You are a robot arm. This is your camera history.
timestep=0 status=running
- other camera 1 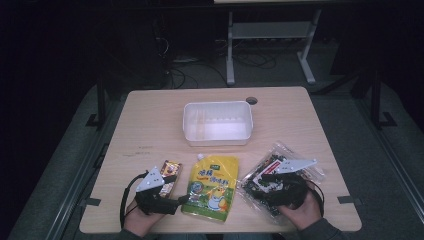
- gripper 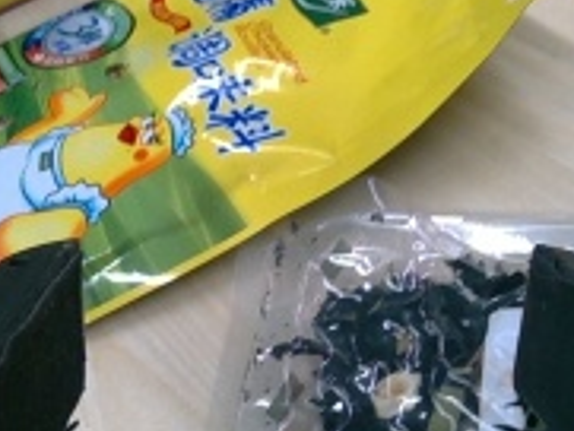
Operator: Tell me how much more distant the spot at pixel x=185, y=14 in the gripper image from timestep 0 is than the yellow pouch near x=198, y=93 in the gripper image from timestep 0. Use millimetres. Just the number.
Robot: 39
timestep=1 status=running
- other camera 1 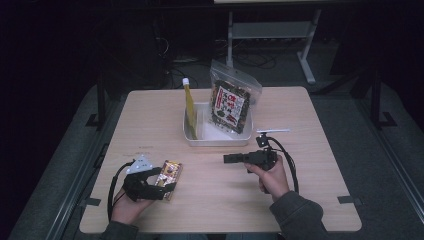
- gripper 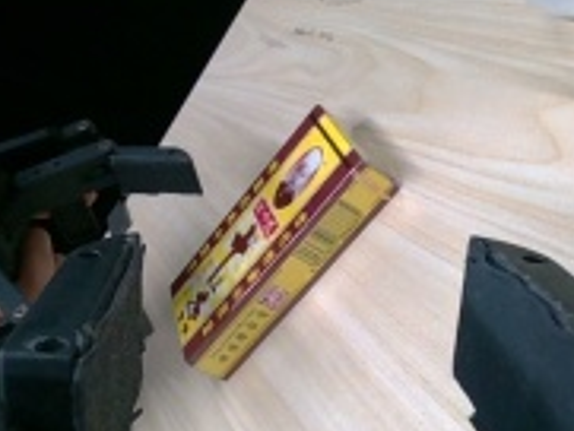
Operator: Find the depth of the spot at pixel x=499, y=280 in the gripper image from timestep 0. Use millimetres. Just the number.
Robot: 160
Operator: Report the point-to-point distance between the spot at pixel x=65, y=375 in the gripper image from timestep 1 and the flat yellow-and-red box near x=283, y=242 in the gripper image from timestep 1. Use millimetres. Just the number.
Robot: 224
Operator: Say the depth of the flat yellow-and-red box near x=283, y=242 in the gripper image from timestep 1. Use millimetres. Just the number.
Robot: 291
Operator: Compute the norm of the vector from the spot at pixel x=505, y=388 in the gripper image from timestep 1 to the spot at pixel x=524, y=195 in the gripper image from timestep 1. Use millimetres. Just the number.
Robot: 157
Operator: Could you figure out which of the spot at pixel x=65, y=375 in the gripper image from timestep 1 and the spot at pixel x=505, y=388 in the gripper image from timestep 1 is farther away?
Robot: spot at pixel x=505, y=388 in the gripper image from timestep 1
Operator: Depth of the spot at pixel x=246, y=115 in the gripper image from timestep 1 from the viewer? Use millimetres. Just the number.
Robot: 436
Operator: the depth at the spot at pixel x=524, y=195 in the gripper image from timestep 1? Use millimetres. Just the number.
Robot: 236
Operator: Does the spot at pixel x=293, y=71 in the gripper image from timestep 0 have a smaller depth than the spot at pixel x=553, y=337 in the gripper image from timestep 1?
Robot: Nope.
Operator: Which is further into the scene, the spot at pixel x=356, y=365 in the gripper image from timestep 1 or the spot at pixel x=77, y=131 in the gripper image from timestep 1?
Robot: spot at pixel x=77, y=131 in the gripper image from timestep 1
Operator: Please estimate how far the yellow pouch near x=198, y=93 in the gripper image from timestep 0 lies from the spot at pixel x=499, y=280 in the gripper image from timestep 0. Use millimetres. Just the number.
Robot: 103
